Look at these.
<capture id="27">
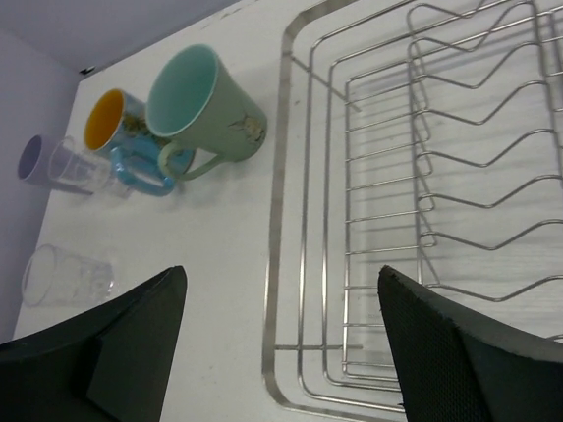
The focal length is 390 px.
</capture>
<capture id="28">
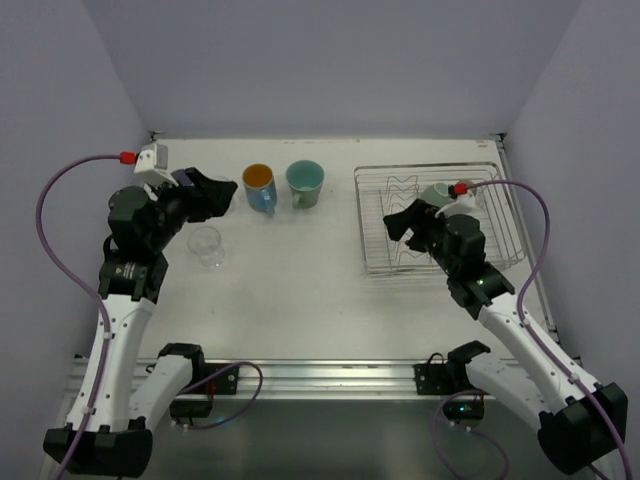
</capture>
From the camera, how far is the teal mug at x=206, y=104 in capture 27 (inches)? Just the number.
14.5
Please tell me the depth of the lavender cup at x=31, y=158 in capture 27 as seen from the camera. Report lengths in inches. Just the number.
23.7
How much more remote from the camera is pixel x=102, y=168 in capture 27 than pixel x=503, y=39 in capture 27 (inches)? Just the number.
8.2
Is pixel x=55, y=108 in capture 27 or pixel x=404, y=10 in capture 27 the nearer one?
pixel x=404, y=10 in capture 27
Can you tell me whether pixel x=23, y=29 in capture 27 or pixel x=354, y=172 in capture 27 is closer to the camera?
pixel x=354, y=172 in capture 27
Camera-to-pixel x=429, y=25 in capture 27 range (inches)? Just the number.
15.0
